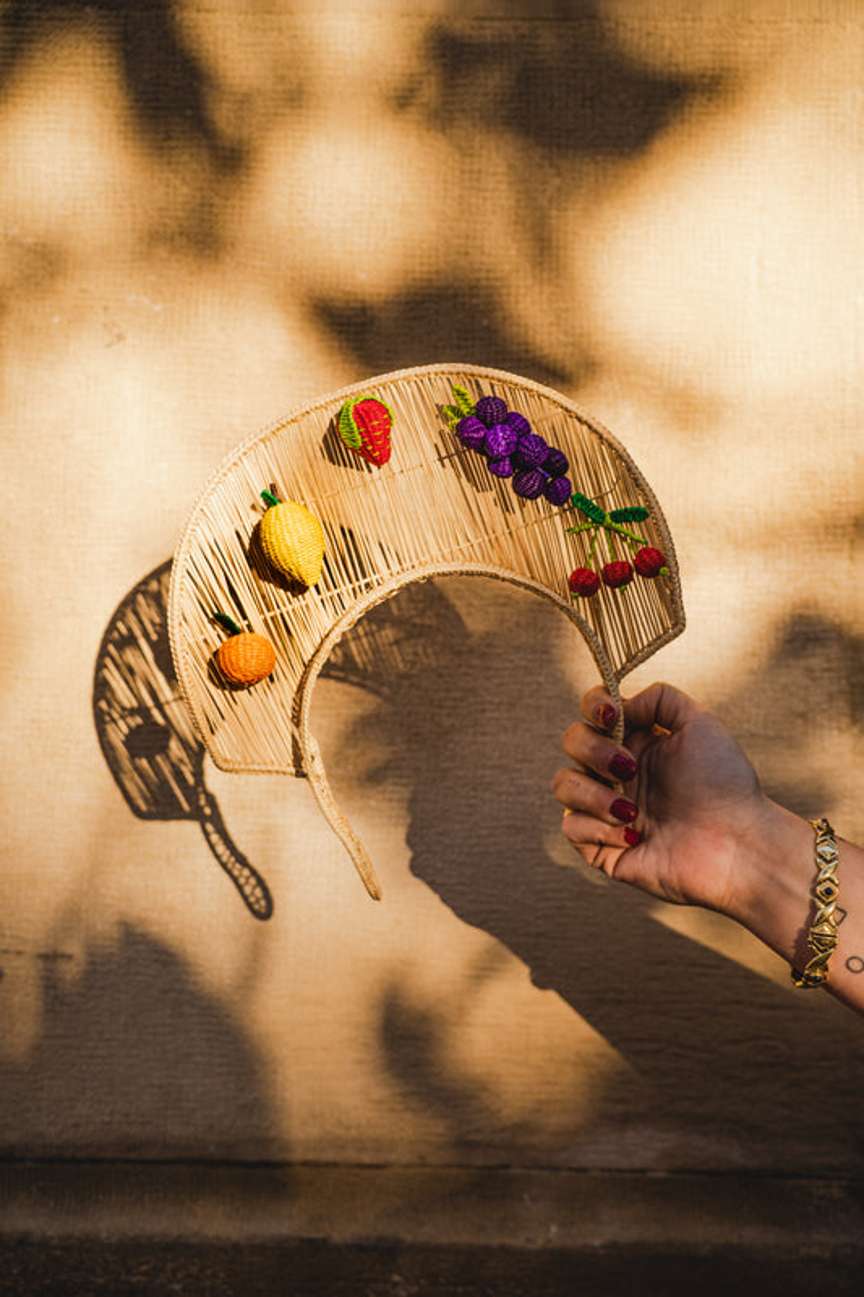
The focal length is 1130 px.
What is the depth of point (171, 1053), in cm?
57.6
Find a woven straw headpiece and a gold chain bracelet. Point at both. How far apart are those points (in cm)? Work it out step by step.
Woven straw headpiece: pixel (402, 535), depth ~ 46.7 cm
Gold chain bracelet: pixel (822, 908), depth ~ 44.8 cm
Offset in the image plane ~ 22.4 cm
Depth offset = 46.7 - 44.8 = 1.9 cm
Distance = sqrt(offset in the image plane**2 + depth offset**2) = sqrt(22.4**2 + 1.9**2) = 22.5 cm
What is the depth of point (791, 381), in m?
0.582
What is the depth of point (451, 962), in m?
0.576
